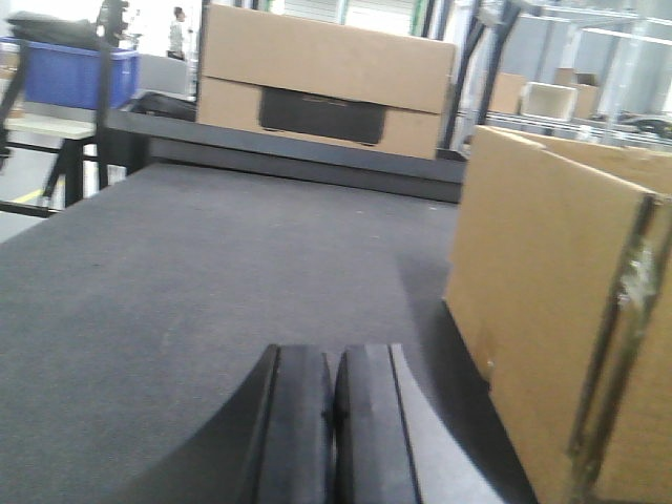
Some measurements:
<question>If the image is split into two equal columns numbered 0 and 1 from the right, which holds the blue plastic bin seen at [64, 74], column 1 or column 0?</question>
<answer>Column 1</answer>
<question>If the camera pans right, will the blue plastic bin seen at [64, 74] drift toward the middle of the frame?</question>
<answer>No</answer>
